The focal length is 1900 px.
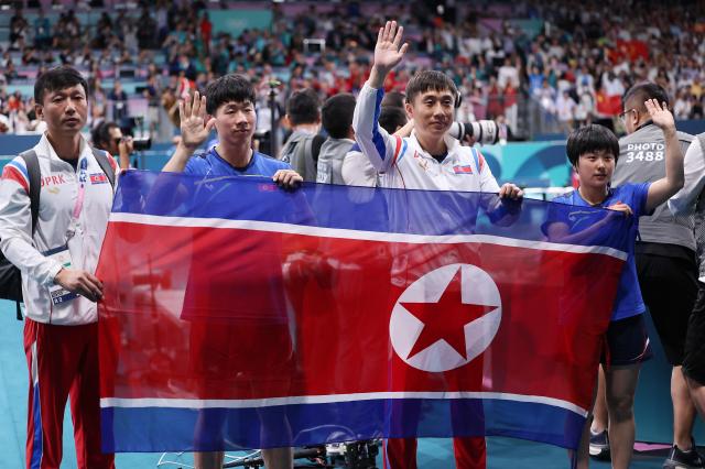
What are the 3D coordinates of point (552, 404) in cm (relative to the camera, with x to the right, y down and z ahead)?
(86, 73, 814)

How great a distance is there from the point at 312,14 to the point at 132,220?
1856 inches

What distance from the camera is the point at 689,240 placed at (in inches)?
400

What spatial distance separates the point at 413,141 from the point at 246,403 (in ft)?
4.87

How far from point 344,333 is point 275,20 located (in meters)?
45.7

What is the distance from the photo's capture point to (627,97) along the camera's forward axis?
10687mm

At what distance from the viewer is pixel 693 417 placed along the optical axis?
9922mm

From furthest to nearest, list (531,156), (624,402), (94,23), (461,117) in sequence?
(94,23), (461,117), (531,156), (624,402)

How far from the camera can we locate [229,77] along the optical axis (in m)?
7.80

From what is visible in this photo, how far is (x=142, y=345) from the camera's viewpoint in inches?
294

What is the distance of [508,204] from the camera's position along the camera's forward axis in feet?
26.3

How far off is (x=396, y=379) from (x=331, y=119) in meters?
3.50

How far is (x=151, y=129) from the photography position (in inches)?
1300

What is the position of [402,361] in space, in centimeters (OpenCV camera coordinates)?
(21, 52, 784)

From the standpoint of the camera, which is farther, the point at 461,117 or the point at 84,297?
the point at 461,117

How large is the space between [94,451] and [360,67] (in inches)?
1440

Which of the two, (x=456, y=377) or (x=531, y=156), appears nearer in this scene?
(x=456, y=377)

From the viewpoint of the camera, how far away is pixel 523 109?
37812mm

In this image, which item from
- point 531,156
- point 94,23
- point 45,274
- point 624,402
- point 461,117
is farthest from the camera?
point 94,23

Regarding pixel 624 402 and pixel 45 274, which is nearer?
pixel 45 274

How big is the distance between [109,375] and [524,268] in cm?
187

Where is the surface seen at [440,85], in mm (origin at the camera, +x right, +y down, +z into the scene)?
(376, -642, 8164)

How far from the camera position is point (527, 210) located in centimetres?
809
